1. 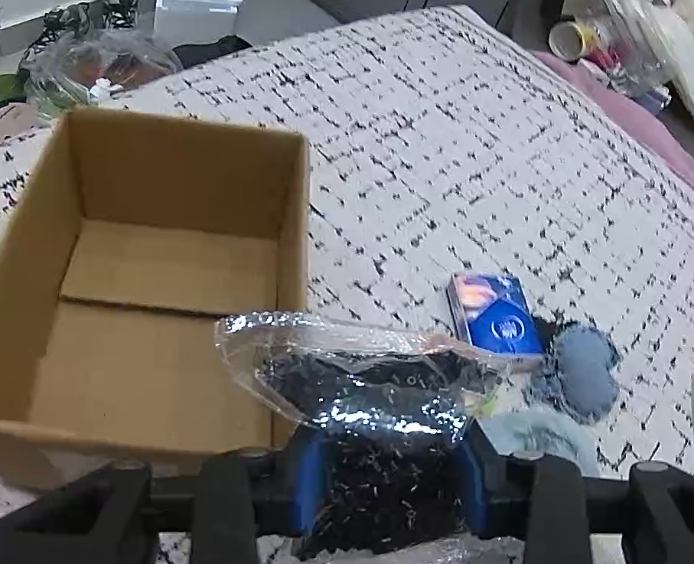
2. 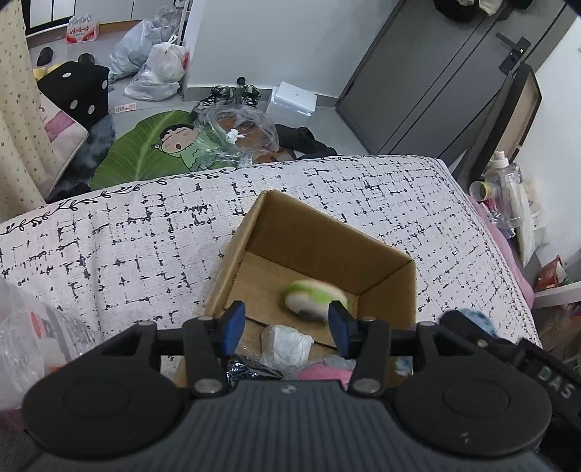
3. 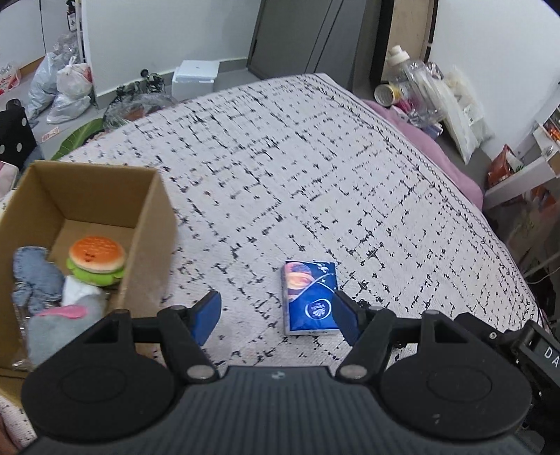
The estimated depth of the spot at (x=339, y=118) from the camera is 0.42 m.
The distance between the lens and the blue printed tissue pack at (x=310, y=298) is 0.23 m.
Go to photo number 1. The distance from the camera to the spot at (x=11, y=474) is 0.22 m.
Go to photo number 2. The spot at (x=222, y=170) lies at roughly 0.32 m from the camera.
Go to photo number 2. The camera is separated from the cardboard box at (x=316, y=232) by 0.24 m.
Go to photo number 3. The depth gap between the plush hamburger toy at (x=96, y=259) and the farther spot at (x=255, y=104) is 0.21 m.
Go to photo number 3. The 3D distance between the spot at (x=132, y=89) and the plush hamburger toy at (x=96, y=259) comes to 1.09 m.
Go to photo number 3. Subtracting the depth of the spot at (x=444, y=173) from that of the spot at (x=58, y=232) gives -0.21 m.
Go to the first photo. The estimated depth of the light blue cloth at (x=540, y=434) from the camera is 0.27 m.
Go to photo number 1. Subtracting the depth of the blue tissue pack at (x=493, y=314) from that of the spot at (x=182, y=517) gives -0.28 m.
